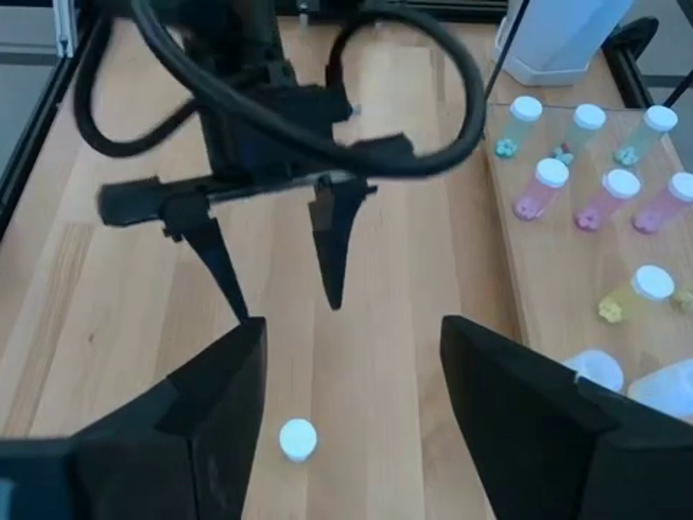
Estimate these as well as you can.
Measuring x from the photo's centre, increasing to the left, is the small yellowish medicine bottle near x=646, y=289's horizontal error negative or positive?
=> negative
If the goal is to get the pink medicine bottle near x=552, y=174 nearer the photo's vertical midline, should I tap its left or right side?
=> right
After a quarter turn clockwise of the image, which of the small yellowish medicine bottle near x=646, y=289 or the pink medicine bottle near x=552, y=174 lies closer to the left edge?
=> the small yellowish medicine bottle
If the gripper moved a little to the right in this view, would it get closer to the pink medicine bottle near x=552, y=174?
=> yes
